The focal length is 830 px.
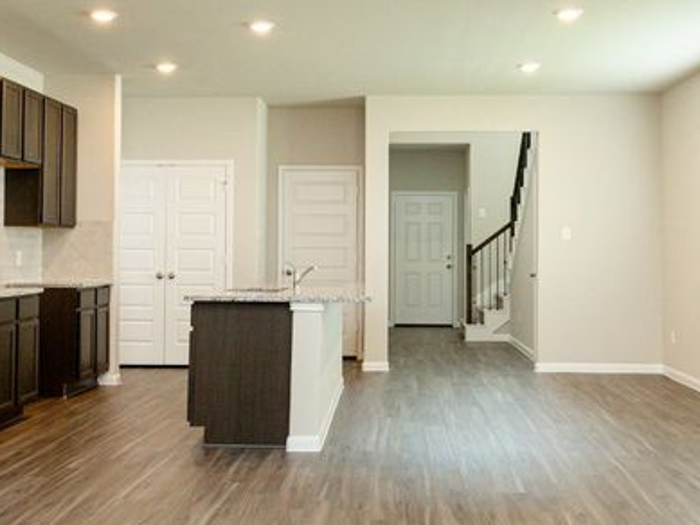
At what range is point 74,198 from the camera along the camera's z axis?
291 inches

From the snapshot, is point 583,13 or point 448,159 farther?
point 448,159

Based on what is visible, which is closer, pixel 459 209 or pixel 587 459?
pixel 587 459

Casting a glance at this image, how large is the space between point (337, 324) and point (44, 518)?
3.19 m

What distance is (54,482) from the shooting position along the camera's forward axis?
4.01 meters

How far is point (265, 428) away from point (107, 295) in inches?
125

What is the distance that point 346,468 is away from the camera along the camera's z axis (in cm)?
437

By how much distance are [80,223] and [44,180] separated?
82cm

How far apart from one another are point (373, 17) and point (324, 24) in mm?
385

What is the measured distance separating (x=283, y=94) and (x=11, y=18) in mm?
3069

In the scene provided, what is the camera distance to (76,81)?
7570 mm

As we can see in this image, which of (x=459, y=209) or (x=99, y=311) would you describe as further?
(x=459, y=209)

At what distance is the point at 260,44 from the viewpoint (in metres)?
6.41

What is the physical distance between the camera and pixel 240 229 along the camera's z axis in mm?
8635

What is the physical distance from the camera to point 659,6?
531cm

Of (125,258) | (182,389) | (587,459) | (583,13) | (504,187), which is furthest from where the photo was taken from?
(504,187)

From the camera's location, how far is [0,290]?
567 cm

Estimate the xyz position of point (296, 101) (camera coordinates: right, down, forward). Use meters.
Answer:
(-0.55, -1.63, 8.81)

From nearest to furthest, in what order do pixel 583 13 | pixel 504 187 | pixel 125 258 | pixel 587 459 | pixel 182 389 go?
1. pixel 587 459
2. pixel 583 13
3. pixel 182 389
4. pixel 125 258
5. pixel 504 187

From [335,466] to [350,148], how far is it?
5.38 meters

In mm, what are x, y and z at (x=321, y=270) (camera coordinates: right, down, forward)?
(-312, 113, 9295)

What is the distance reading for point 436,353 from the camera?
10070 millimetres

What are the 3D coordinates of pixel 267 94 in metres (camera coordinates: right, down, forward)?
(-0.81, -1.63, 8.42)
